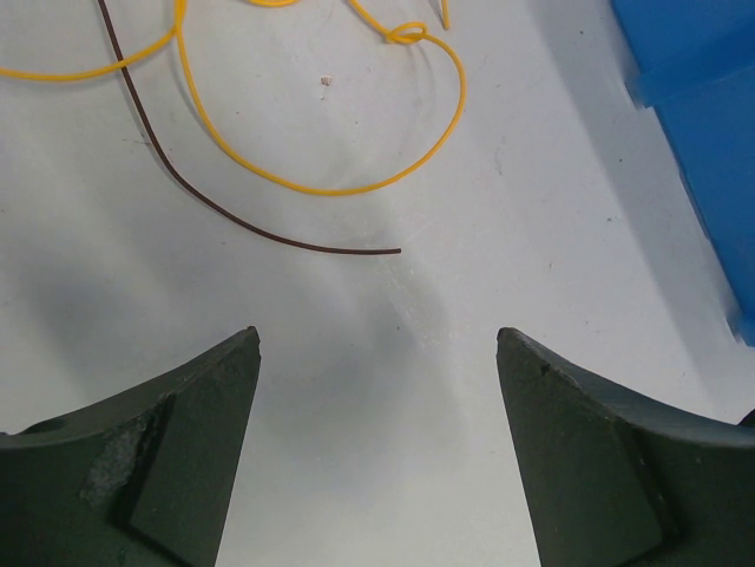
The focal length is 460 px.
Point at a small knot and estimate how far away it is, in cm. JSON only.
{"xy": [409, 32], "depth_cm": 18.8}
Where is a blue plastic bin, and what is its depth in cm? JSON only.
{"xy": [693, 46], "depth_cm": 19.3}
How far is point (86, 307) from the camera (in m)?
0.16
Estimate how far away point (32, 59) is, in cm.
15.1
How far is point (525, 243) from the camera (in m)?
0.20
